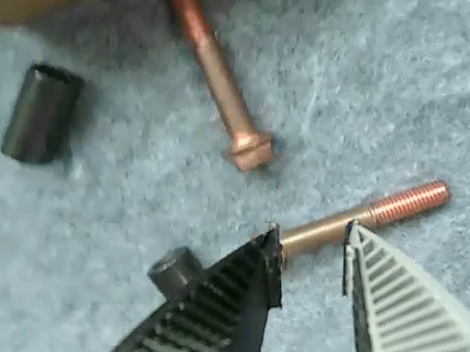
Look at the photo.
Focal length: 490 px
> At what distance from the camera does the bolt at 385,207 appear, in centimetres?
18.1 cm
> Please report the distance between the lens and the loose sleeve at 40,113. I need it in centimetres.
16.9 cm
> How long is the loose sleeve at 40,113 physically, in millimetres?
35 mm
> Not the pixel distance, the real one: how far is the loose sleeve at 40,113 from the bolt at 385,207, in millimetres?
124 mm
